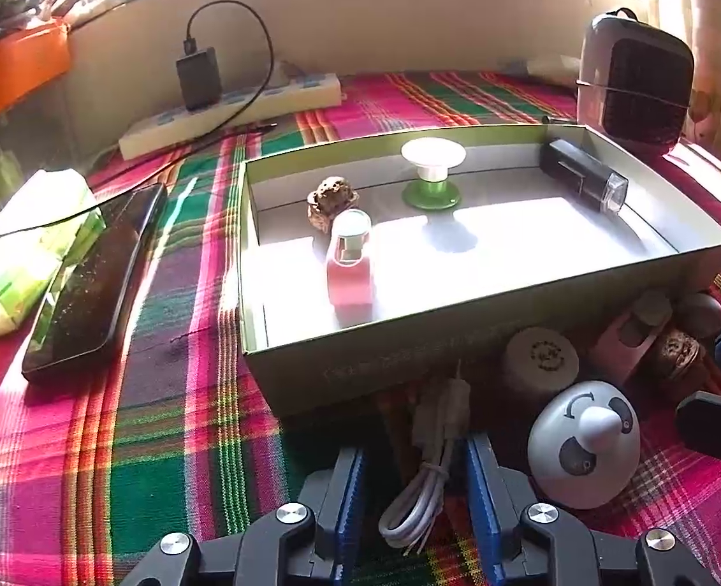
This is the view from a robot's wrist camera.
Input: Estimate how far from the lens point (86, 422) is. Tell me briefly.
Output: Point (86, 422) sits about 13.9 centimetres away.
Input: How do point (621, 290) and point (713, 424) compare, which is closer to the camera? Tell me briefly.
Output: Point (713, 424) is closer to the camera.
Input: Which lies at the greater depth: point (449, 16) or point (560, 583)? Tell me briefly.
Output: Farther: point (449, 16)
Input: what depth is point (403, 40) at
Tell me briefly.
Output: 47.3 centimetres or so.
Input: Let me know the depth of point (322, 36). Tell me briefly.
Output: It's 45.2 centimetres away.
